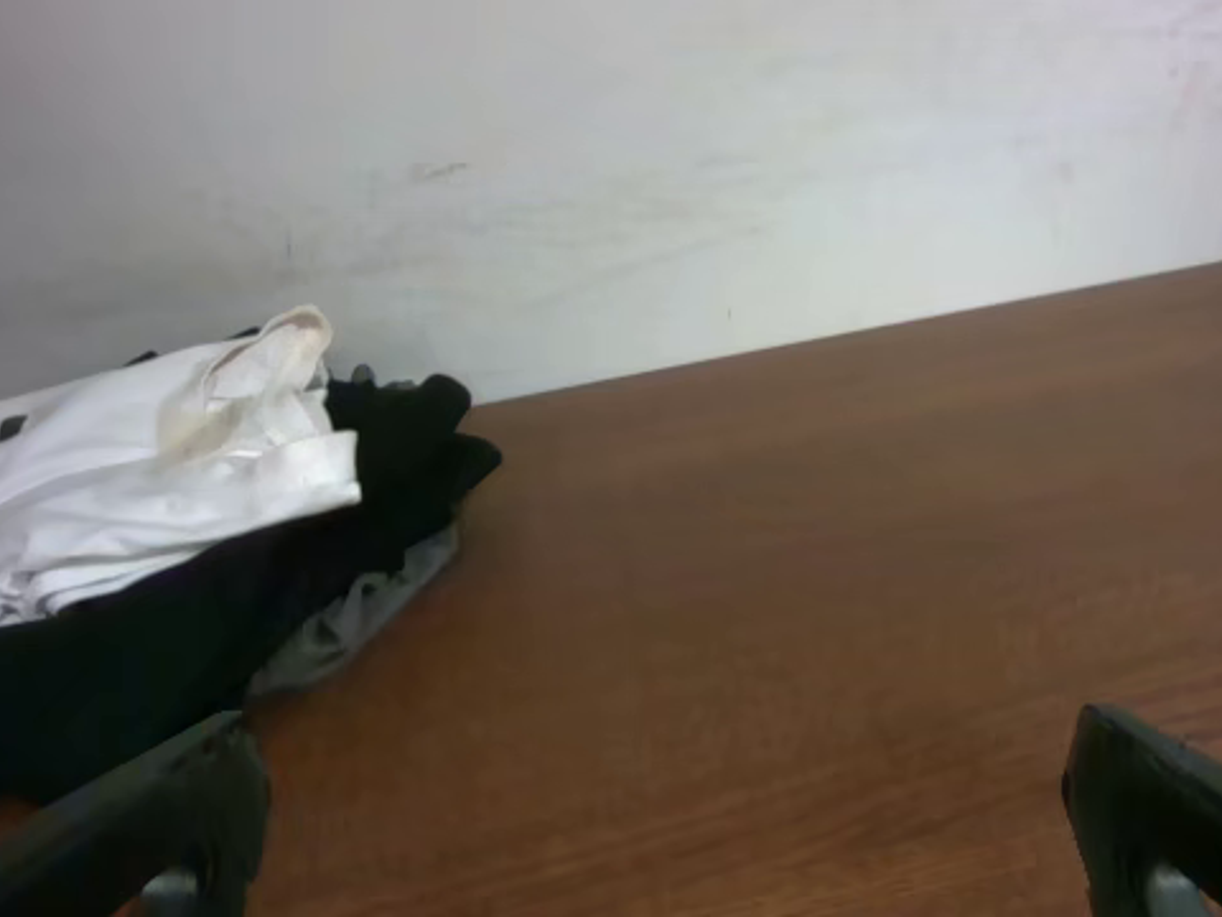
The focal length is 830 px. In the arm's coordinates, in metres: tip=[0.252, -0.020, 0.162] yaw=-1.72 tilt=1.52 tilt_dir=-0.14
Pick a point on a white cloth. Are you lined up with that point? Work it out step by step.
White cloth: pixel (44, 495)
Spot straight below the gripper: below the image
Offset right in the image ≈ -0.309 m
Offset up in the image ≈ 0.261 m
Image right, in the arm's axes = (cos(yaw), sin(yaw)) = (cos(-1.72), sin(-1.72)) = (-0.149, -0.989)
Image up, in the arm's axes = (-sin(yaw), cos(yaw)) = (0.989, -0.149)
Move = offset right × image right + offset up × image up = -0.309 × (-0.149, -0.989) + 0.261 × (0.989, -0.149) = (0.304, 0.267) m
Target = tip + move = (0.252, -0.020) + (0.304, 0.267) = (0.556, 0.247) m
Distance to move = √(0.304² + 0.267²) = 0.405 m
Lined up (within 0.02 m)? 0.405 ≥ 0.02, so no
